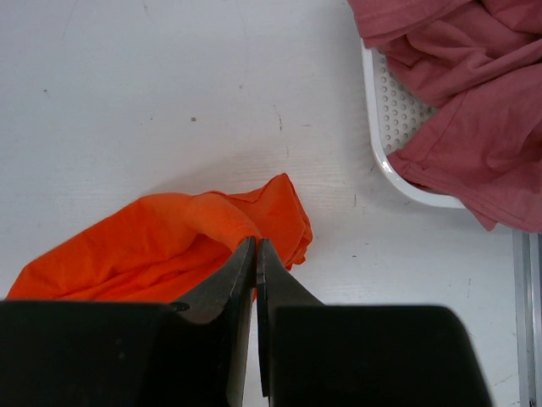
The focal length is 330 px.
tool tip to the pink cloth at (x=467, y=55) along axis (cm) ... 24.8
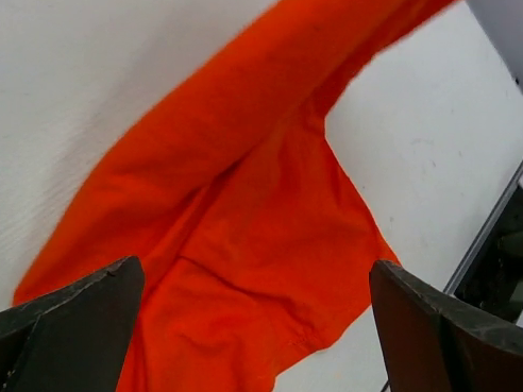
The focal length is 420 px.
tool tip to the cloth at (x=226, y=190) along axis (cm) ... 14.8
